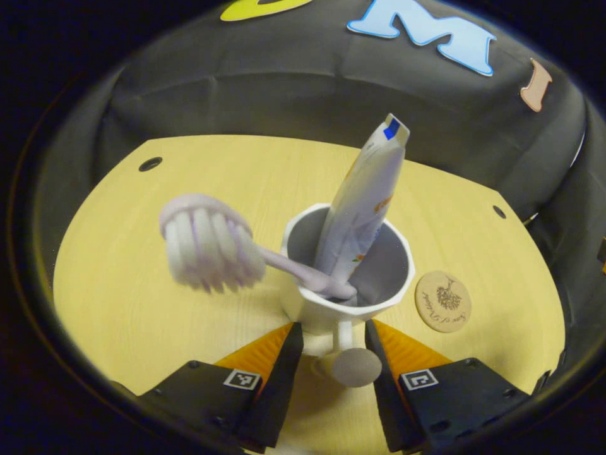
the upright toothpaste tube at (363, 196)-the round coaster at (444, 301) closer to camera = upright toothpaste tube
Euclidean distance pixel (286, 105) to the round coaster at (444, 301) (centimetres) = 54
pixel (170, 142) camera range (centimetres) = 42
the upright toothpaste tube at (363, 196) to the white cup at (312, 309) dist (centimetres) = 7
camera proximity pixel (224, 139) vs pixel (395, 349) = pixel (395, 349)
which nearer pixel (448, 321) or the white cup at (312, 309) = white cup at (312, 309)
